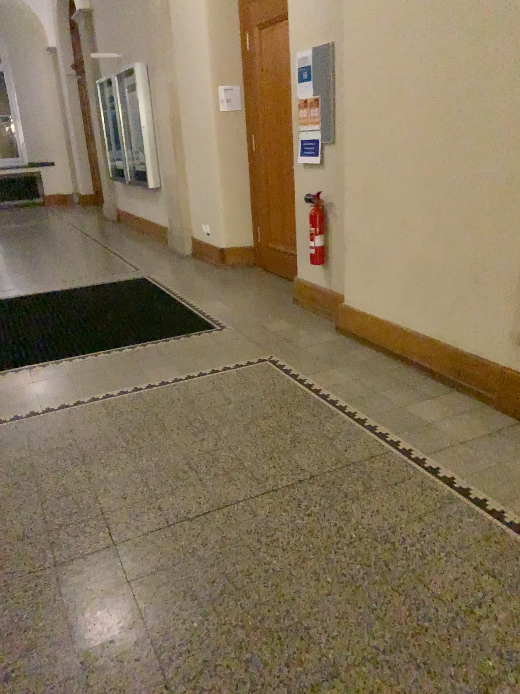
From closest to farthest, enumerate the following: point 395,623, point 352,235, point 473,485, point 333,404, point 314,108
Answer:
point 395,623 → point 473,485 → point 333,404 → point 352,235 → point 314,108

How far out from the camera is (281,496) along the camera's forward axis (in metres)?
2.23

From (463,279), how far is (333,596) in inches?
69.2

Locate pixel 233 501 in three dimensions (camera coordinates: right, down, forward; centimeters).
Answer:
(-10, 62, 222)

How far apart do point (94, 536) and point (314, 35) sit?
3.37 m

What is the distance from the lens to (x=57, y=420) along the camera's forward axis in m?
2.95

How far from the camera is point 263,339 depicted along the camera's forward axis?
3.97 meters

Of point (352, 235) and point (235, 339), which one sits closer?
point (352, 235)

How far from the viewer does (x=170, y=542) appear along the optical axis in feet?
6.58

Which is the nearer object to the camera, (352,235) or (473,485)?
(473,485)

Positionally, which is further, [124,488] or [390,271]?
[390,271]

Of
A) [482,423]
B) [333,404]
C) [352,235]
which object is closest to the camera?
[482,423]

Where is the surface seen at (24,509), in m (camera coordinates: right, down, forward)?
(-0.91, 0.66, 2.24)

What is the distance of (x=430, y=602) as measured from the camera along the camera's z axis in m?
1.69

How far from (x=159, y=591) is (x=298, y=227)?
3283 millimetres

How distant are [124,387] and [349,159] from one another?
192 centimetres

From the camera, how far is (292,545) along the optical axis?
1961mm

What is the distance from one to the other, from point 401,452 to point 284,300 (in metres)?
2.48

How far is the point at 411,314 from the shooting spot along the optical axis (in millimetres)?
3305

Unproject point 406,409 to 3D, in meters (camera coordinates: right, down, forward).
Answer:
(0.73, 0.35, 2.85)

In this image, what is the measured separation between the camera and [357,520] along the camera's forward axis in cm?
206

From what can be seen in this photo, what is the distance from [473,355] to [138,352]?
209 cm

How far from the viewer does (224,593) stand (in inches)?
69.4
